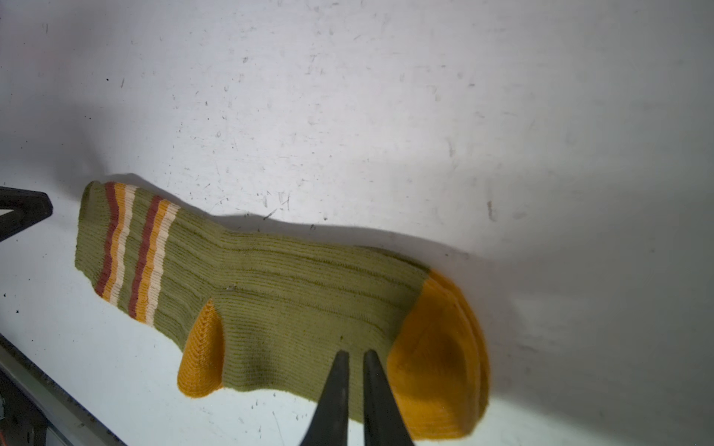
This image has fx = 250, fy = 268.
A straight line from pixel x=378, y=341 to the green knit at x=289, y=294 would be five centimetres long.
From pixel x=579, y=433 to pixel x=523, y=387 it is two centimetres.
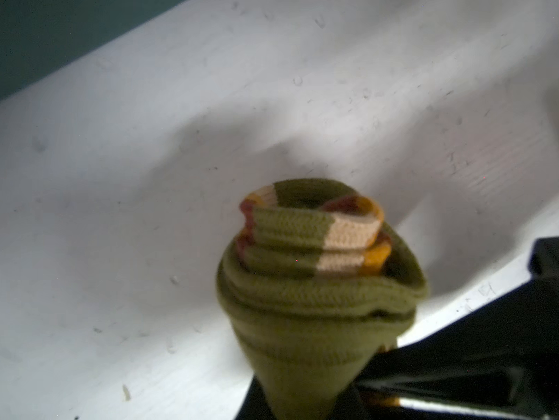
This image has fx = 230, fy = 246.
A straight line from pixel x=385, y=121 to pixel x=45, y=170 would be fourteen centimetres long.
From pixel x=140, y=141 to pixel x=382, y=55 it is ten centimetres.
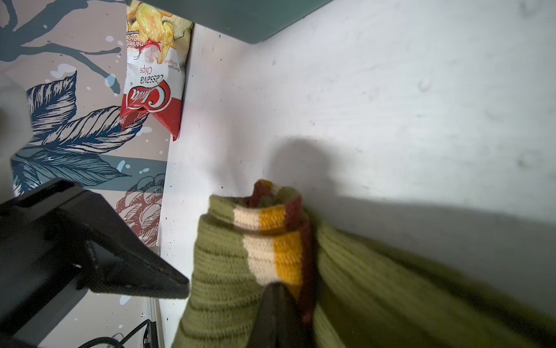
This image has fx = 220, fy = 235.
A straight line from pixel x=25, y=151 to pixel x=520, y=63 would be seventy-three centimetres long.
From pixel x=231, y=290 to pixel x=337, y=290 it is four centimetres.
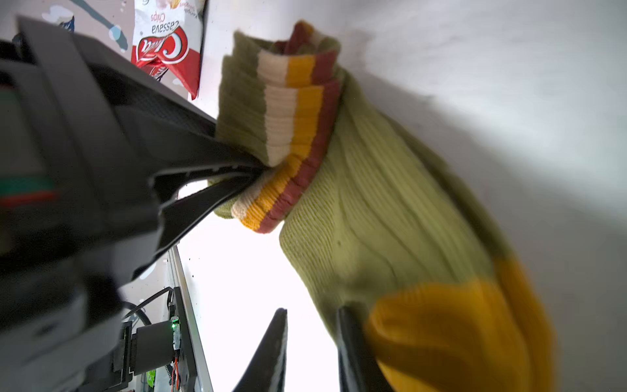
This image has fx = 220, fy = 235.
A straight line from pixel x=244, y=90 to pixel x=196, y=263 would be thirty-three centimetres long.
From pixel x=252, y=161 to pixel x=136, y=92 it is five centimetres.
